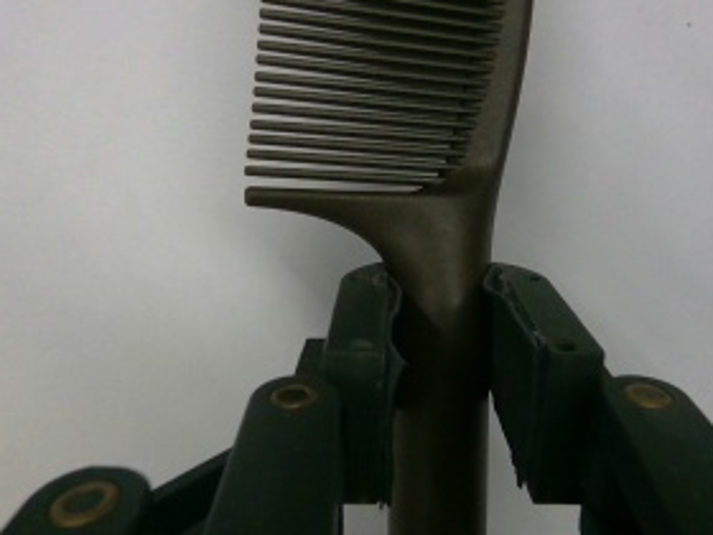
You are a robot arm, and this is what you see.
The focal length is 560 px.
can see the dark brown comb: Yes.
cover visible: No.
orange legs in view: No.
